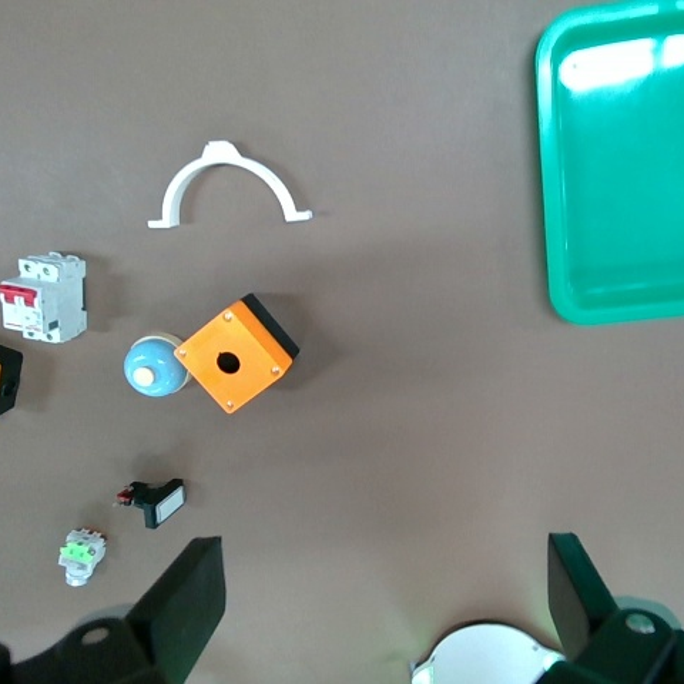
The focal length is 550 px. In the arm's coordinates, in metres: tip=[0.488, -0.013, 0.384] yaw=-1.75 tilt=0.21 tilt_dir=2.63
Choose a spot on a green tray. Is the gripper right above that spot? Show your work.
Green tray: at (555, 215)
Where the gripper would land: (433, 282)
Error right in the image ≈ 0.107 m
Error up in the image ≈ 0.064 m
Image right, in the arm's axes = (cos(yaw), sin(yaw)) = (cos(-1.75), sin(-1.75)) = (-0.178, -0.984)
Image up, in the arm's axes = (-sin(yaw), cos(yaw)) = (0.984, -0.178)
Move = error right * image right + error up * image up = 0.107 * (-0.178, -0.984) + 0.064 * (0.984, -0.178) = (0.044, -0.117) m
Goal = tip + move = (0.488, -0.013) + (0.044, -0.117) = (0.532, -0.130) m
Length of the move = sqrt(0.044^2 + (-0.117)^2) = 0.125 m
Lined up (within 0.02 m)? 0.125 >= 0.02, so no
